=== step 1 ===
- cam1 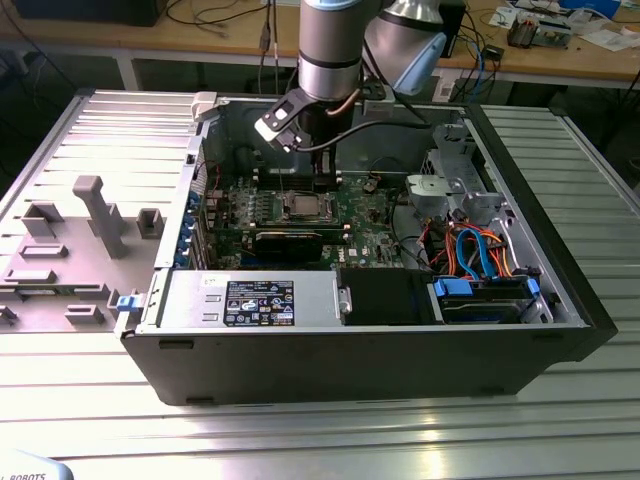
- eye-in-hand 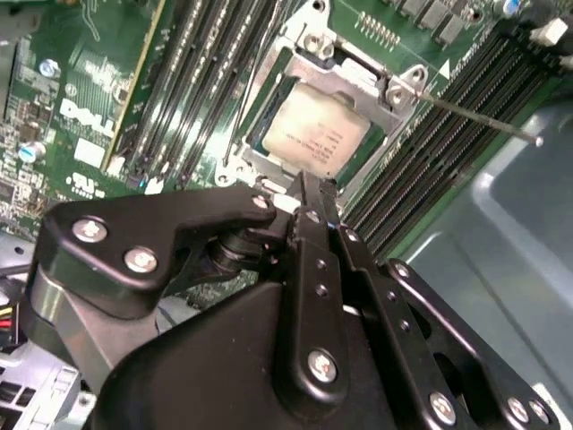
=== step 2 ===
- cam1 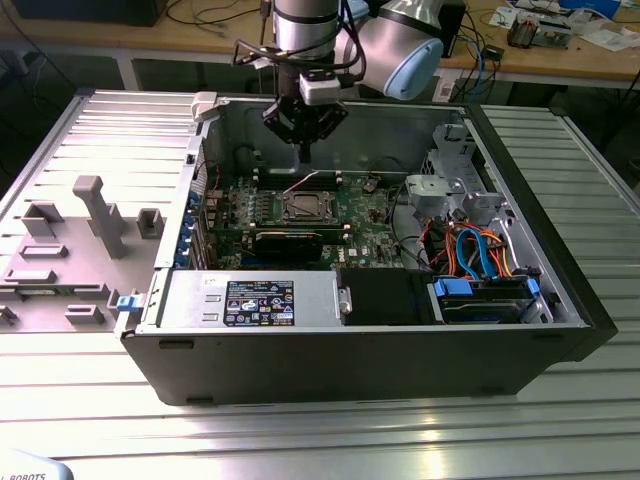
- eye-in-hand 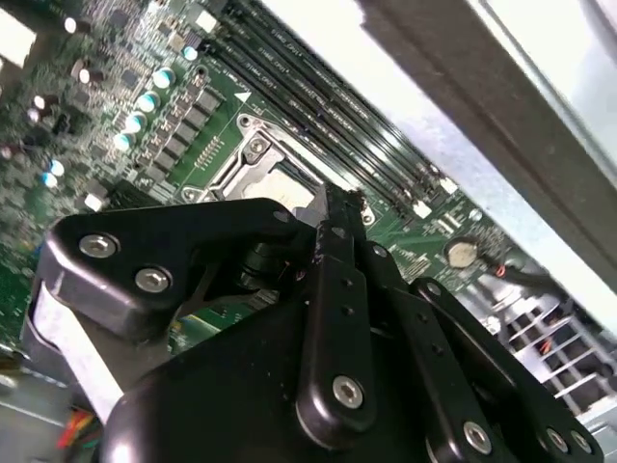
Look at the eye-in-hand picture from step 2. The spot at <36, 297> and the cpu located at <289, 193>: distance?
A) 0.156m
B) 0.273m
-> A
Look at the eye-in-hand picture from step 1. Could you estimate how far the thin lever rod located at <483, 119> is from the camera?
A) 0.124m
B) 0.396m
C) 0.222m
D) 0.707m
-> A
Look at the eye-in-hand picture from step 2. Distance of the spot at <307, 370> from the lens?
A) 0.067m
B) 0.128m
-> A
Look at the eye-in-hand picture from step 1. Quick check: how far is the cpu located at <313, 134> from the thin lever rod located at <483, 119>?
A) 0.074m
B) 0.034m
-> A
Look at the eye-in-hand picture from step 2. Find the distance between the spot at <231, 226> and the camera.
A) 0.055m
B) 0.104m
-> B
